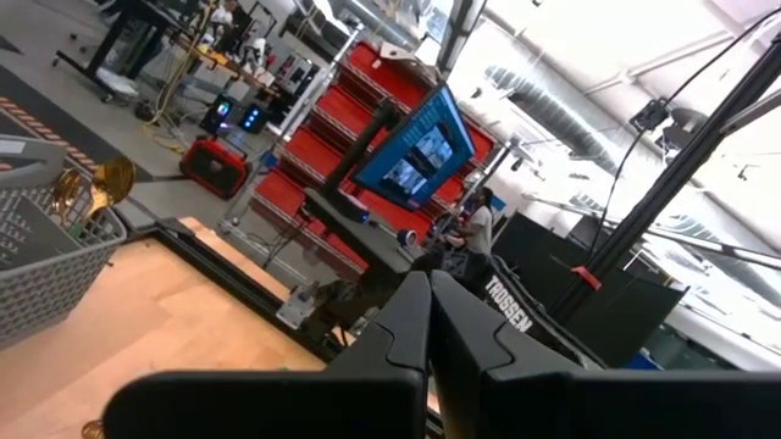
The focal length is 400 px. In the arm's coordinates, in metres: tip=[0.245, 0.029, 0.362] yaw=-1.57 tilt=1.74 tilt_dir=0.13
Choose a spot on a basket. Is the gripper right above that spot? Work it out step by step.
Basket: pixel (66, 266)
Where the gripper would land: below the image
Error right in the image ≈ -0.240 m
Error up in the image ≈ 0.280 m
Image right, in the arm's axes = (cos(yaw), sin(yaw)) = (cos(-1.57), sin(-1.57)) = (0.001, -1.000)
Image up, in the arm's axes = (-sin(yaw), cos(yaw)) = (1.000, 0.001)
Move = error right · image right + error up · image up = -0.240 · (0.001, -1.000) + 0.280 · (1.000, 0.001) = (0.280, 0.240) m
Target = tip + move = (0.245, 0.029) + (0.280, 0.240) = (0.525, 0.269) m
Distance to move = √(0.280² + 0.240²) = 0.369 m
Lined up (within 0.02 m)? 0.369 ≥ 0.02, so no
